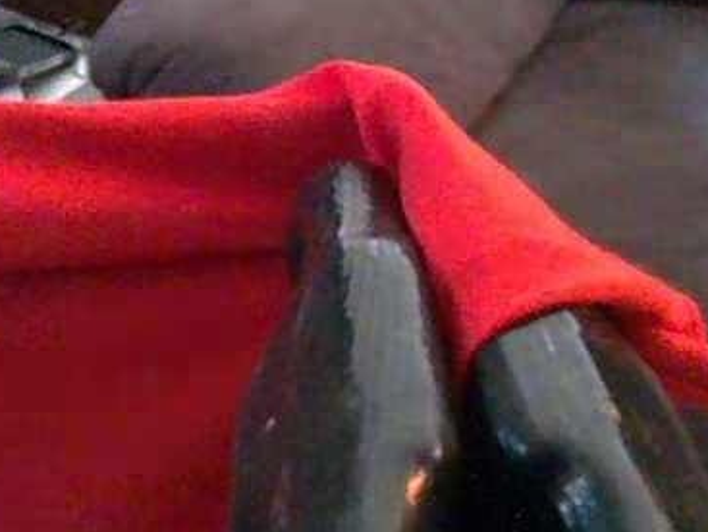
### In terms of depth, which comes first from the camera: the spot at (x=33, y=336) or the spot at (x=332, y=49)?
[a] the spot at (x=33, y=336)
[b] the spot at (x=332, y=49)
a

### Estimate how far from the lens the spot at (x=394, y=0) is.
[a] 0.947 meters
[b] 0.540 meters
b

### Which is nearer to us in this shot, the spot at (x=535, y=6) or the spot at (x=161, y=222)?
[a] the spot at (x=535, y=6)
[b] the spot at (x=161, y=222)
b

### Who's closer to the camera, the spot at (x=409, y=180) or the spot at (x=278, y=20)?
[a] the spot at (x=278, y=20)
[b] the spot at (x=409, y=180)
b

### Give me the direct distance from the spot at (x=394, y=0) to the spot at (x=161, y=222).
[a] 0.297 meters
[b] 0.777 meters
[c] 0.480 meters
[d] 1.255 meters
c

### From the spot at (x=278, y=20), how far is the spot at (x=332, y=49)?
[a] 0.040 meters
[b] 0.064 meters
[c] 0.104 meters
a

